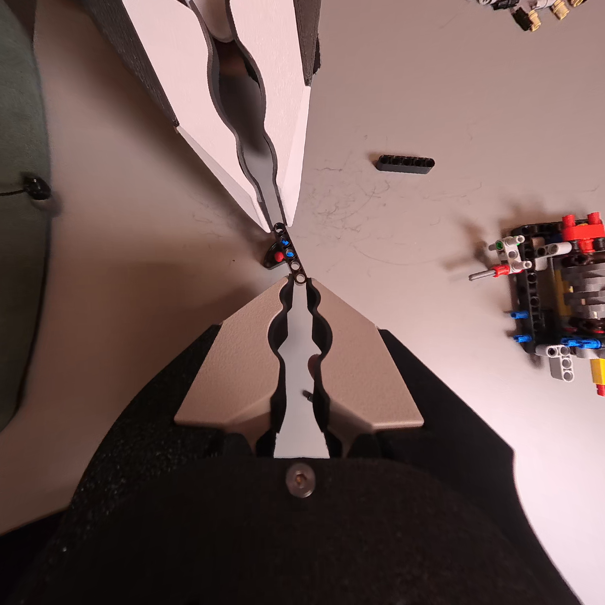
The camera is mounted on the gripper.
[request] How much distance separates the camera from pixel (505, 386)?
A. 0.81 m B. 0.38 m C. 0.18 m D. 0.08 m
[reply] C
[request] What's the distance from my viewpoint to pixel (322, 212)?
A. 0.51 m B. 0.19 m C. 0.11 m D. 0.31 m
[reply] B
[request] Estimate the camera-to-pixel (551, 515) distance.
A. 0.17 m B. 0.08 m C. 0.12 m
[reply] A
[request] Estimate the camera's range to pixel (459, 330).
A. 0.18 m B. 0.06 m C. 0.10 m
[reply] A
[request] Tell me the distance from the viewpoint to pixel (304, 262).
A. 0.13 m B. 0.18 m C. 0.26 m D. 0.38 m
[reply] B
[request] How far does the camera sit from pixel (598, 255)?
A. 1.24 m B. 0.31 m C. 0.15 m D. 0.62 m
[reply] C
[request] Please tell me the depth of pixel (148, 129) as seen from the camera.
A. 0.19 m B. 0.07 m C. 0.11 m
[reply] A
